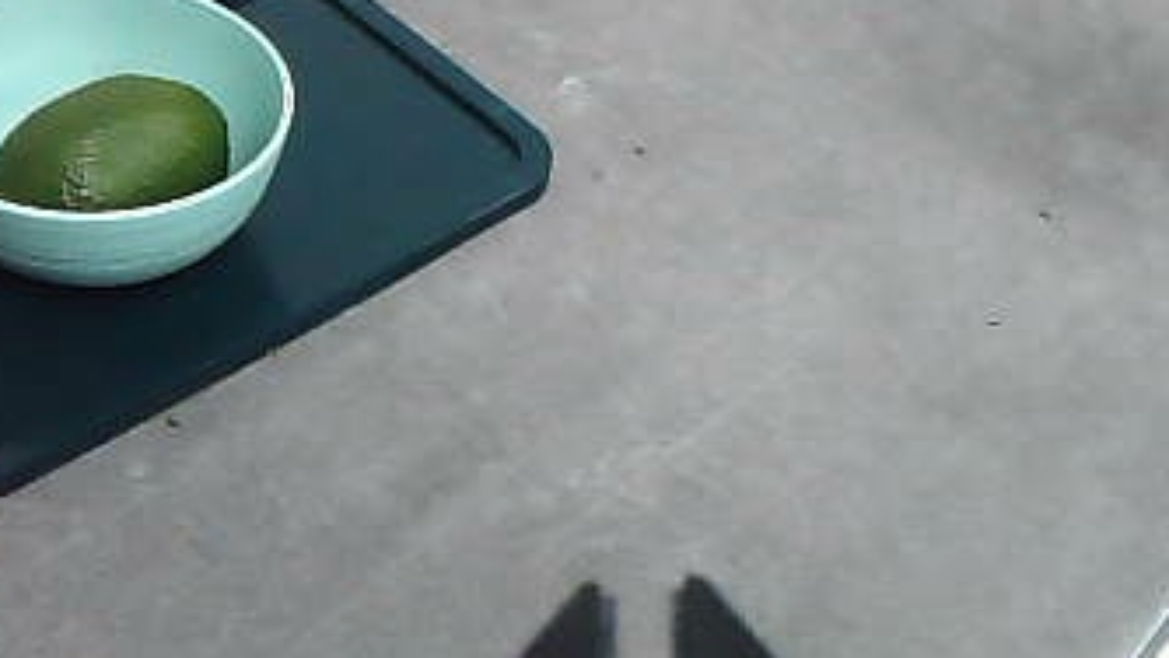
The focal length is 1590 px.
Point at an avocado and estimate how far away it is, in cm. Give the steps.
Pixel: (124, 141)
Edges: (5, 141), (225, 141)
Size in the image = 225 - 5 = 220 px
Real size ≈ 6.9 cm
Depth = focal length × real size / size in the image = 1590 × 6.9 / 220 = 49.9 cm
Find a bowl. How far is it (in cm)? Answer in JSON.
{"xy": [8, 50], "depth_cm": 54.3}
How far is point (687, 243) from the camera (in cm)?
59.7
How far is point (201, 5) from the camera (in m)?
0.557
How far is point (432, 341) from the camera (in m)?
0.539
